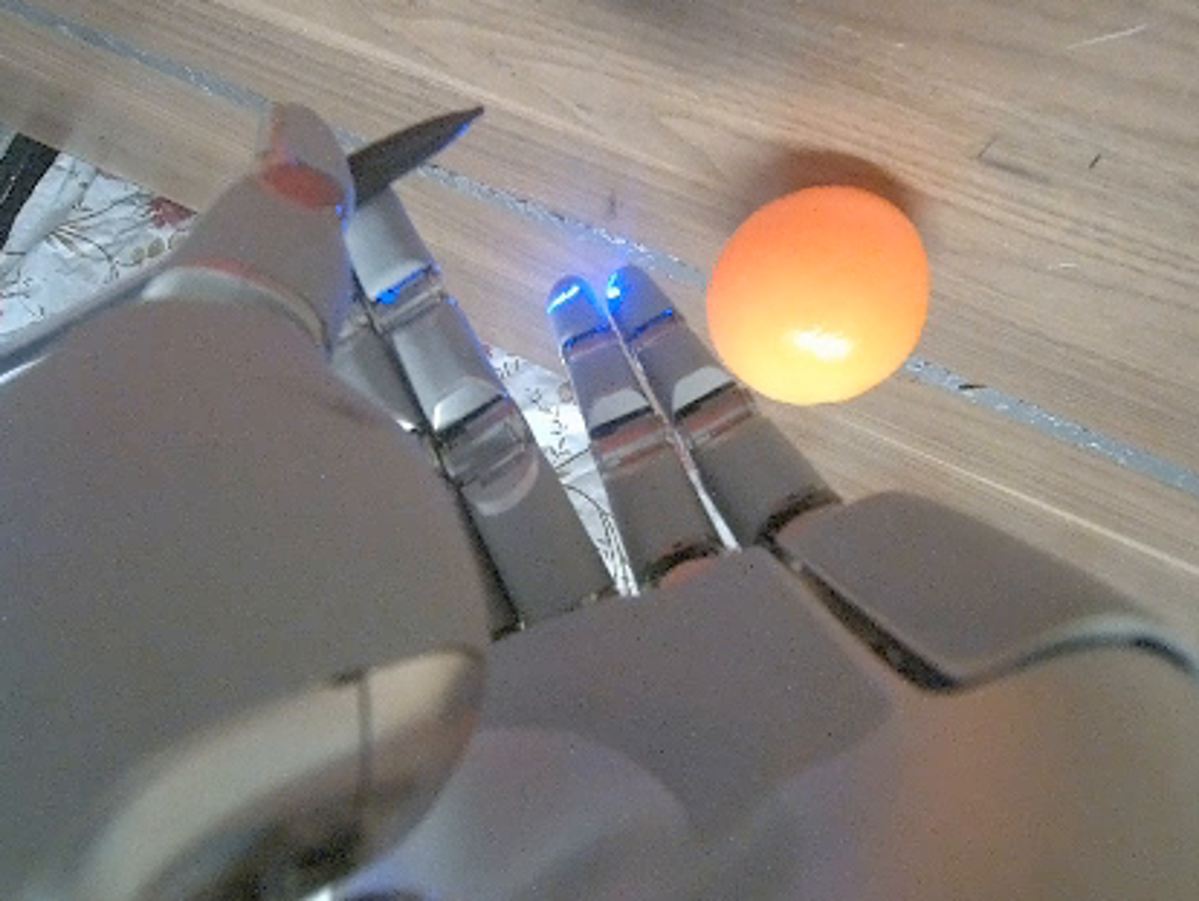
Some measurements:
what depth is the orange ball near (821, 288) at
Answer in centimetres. About 21.5 cm from the camera.
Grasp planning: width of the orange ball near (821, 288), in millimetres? Approximately 75 mm.
